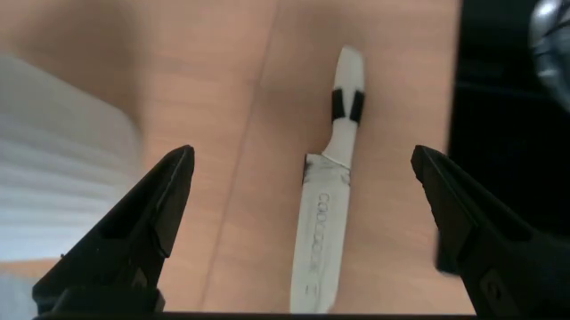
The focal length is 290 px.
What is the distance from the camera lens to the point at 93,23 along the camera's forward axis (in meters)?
0.375

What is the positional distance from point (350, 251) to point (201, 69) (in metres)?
0.255

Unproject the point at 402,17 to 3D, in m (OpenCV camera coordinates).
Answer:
(0.137, -0.164, 0.334)

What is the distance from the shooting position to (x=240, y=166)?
0.985ft

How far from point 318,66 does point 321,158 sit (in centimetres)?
11.2

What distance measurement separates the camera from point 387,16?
0.337 meters

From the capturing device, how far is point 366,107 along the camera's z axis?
12.01 inches

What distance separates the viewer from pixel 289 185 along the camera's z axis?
11.42 inches

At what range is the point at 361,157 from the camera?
29.0 cm

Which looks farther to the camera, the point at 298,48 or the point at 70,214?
the point at 298,48

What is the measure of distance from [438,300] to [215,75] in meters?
0.318

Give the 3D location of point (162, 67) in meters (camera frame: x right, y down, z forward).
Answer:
(-0.143, -0.109, 0.343)

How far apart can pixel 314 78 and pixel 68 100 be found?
23.2 cm

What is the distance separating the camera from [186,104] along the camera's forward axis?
326mm

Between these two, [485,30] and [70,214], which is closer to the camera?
[70,214]

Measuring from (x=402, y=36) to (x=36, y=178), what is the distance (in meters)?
0.361

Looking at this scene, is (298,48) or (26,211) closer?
(26,211)

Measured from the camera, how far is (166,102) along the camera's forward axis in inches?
12.96

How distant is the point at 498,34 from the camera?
1.021ft

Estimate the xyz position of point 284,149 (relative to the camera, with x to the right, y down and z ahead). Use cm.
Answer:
(0.1, -0.9, 30.1)

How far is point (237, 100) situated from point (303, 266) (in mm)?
186
